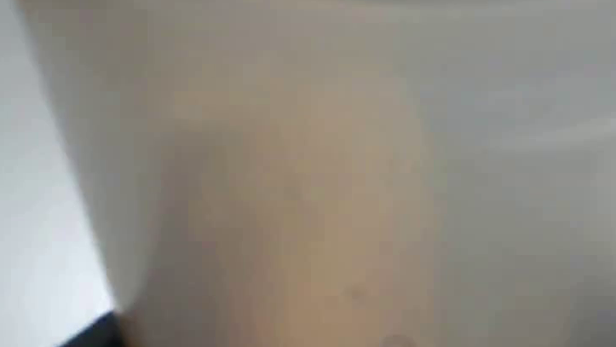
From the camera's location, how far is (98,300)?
0.34 m

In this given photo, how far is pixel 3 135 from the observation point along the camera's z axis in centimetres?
27.9

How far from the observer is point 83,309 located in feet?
1.09

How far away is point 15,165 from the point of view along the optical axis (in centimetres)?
28.6

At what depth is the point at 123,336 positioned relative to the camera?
4.05 inches

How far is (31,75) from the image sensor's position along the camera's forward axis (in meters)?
0.28

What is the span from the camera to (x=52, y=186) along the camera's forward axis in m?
0.30

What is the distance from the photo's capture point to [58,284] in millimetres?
317

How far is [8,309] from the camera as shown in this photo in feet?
0.98
